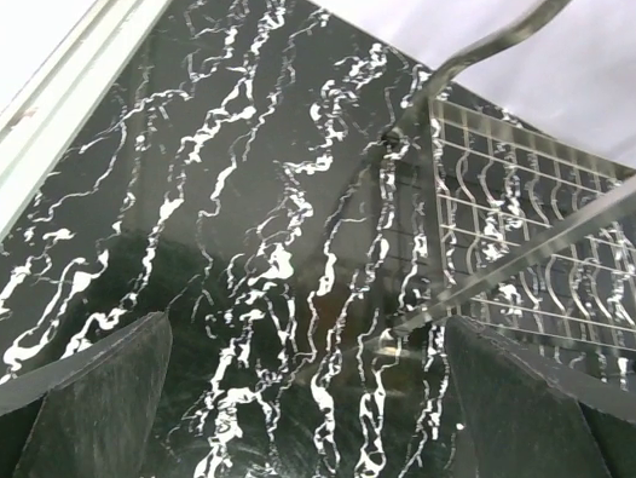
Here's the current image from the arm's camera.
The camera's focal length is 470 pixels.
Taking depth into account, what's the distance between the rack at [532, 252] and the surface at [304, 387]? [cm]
Approximately 24.0 cm
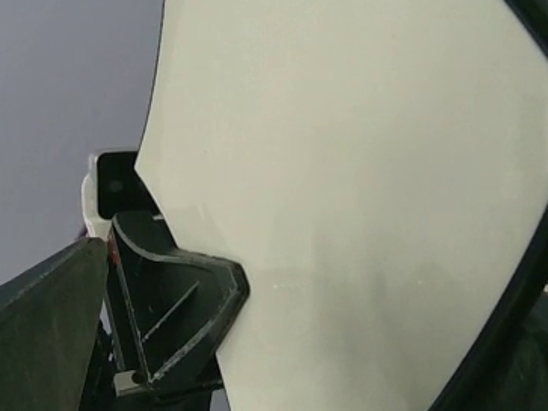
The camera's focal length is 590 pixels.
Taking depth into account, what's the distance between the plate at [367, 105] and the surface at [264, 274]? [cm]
Approximately 9.6 cm
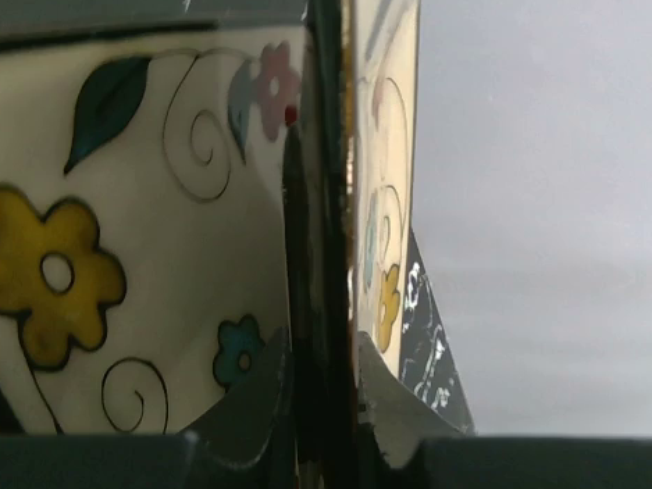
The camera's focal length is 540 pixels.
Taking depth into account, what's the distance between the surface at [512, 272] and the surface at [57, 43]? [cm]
Approximately 36.4 cm
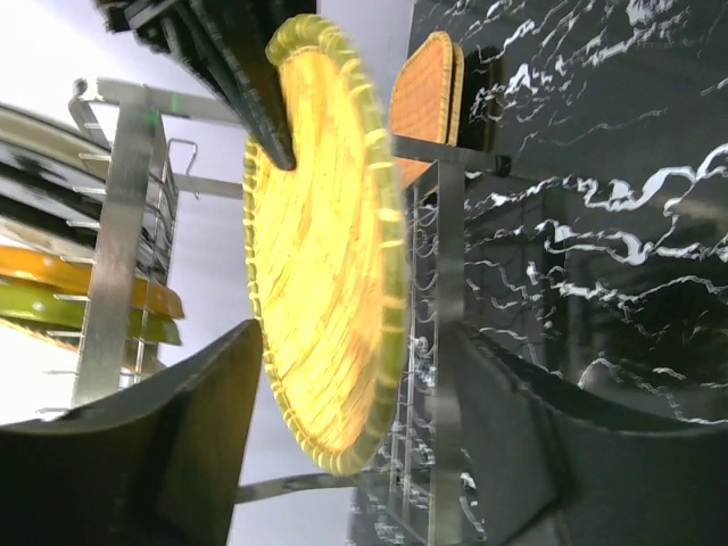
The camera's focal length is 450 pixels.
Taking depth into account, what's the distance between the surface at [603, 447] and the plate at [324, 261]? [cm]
Approximately 14.8 cm
